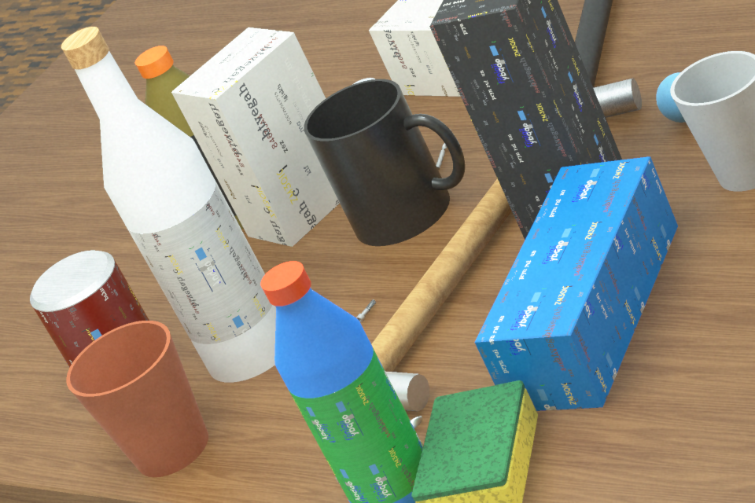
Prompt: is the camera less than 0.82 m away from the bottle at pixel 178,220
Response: no

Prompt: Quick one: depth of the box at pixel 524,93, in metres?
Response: 1.54

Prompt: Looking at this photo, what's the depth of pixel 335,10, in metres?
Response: 2.12

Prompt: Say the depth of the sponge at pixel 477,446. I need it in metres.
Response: 1.38

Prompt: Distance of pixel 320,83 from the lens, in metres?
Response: 1.99

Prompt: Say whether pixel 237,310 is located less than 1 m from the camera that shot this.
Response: no

